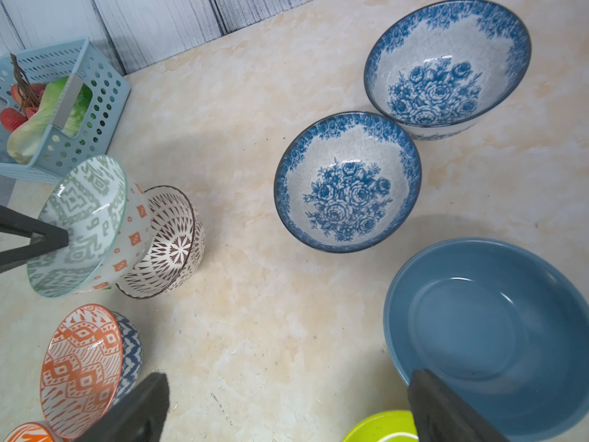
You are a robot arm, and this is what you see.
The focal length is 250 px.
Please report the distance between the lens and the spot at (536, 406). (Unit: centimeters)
15.5 cm
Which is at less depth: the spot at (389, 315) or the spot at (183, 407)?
the spot at (389, 315)
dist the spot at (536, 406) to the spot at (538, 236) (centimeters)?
11.5 cm
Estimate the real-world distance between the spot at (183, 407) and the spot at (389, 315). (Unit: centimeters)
22.8 cm
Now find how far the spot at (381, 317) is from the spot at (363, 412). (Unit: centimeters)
7.2 cm
